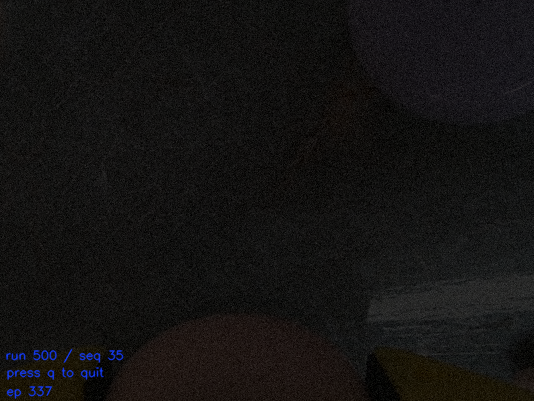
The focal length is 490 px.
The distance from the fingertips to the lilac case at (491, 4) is 0.082 metres.
